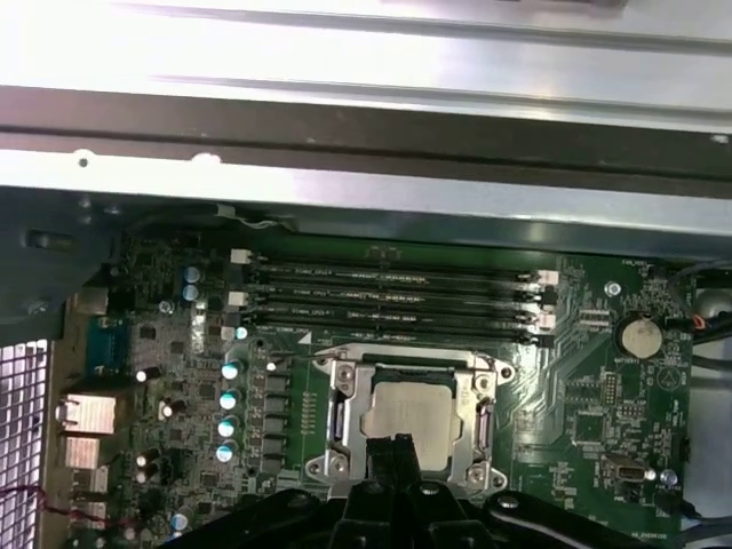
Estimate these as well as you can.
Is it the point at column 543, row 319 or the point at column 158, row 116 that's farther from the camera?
point at column 543, row 319
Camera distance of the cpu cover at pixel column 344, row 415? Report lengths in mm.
226
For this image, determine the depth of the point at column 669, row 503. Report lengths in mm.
228
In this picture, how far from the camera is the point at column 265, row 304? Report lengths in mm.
229
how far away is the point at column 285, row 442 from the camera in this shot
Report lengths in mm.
231
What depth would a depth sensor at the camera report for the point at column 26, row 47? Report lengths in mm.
256
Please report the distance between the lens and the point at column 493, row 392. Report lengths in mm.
226
